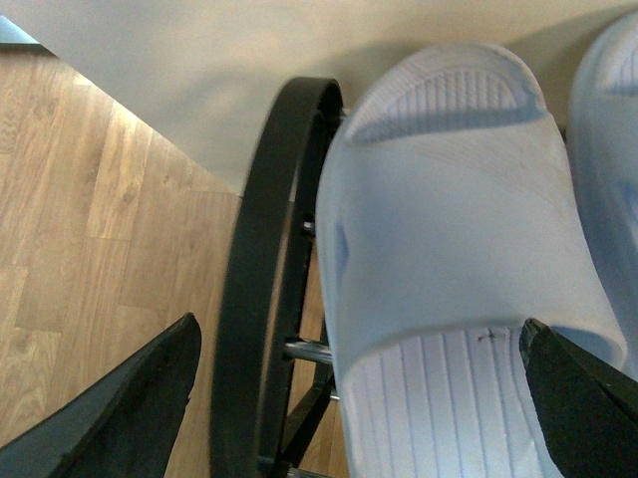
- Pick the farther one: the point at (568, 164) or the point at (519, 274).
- I think the point at (568, 164).
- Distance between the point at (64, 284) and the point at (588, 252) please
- 828mm
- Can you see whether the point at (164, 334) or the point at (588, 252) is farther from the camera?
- The point at (588, 252) is farther.
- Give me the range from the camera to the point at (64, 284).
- About 734mm from the camera.
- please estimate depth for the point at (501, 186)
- I'd say 130mm.
